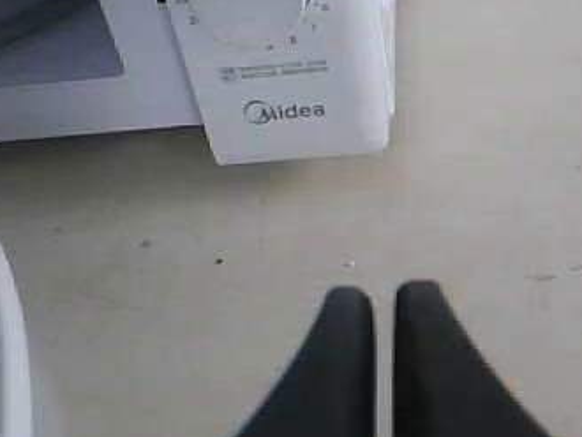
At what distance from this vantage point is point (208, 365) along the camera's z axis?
0.342 m

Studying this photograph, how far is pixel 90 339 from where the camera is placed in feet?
1.201

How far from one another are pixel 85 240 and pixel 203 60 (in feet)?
0.350

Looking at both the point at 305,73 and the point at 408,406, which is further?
the point at 305,73

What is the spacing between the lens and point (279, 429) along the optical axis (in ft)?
0.275

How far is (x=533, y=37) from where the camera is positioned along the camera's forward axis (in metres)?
0.461

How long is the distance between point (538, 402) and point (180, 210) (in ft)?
0.620

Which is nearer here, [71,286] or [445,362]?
[445,362]

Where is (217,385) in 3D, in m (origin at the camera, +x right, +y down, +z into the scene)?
(-0.026, 0.060, 0.335)

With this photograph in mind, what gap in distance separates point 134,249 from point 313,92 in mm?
108

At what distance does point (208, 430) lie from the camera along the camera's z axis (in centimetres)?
32.1

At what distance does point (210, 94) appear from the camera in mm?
372

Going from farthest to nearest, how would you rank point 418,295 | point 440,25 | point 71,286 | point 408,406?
point 440,25
point 71,286
point 418,295
point 408,406

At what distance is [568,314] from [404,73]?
0.185m

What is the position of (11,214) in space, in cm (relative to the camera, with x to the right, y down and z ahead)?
(-13.3, -0.3, 43.8)

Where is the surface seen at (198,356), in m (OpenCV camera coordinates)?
(-0.035, 0.052, 0.347)

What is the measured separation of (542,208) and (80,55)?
236mm

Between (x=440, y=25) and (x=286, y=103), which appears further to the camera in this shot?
(x=440, y=25)

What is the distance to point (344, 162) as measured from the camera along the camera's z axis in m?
0.414

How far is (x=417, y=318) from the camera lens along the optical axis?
0.105m

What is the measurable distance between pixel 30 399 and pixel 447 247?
0.170 meters

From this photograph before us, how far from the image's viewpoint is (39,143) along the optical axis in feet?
1.568

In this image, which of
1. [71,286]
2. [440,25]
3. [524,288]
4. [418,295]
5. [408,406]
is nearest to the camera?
[408,406]
